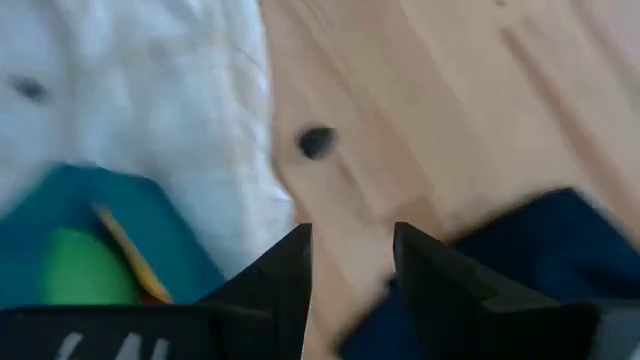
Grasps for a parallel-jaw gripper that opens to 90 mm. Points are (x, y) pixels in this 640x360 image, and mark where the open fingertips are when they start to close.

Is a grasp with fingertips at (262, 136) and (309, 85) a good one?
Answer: No

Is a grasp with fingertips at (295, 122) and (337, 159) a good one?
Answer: Yes

